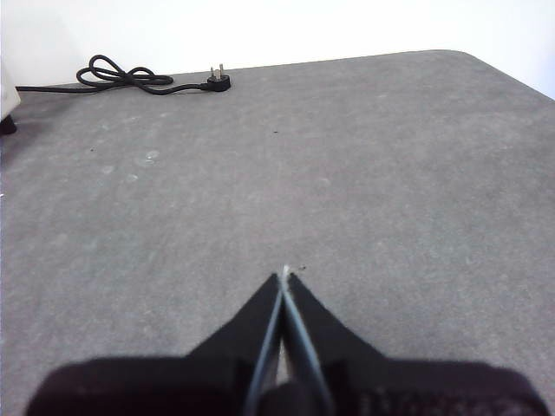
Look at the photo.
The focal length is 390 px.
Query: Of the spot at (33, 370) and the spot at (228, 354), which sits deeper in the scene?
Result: The spot at (33, 370)
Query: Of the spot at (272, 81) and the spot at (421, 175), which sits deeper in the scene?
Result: The spot at (272, 81)
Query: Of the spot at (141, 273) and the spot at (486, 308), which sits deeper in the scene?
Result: The spot at (141, 273)
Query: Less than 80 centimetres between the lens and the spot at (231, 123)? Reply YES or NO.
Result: YES
